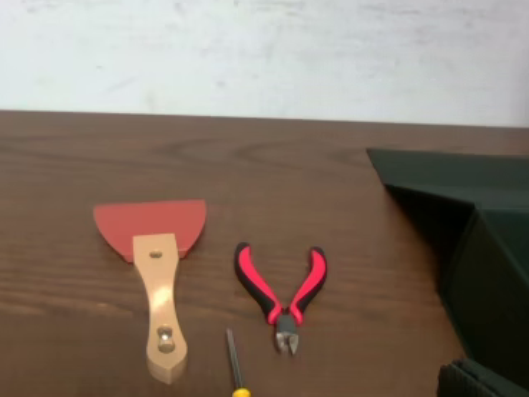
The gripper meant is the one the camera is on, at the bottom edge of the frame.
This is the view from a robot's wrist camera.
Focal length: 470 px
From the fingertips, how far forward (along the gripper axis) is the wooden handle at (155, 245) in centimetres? 24.8 cm
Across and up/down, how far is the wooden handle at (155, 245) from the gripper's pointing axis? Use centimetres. left 4.6 cm, down 11.0 cm
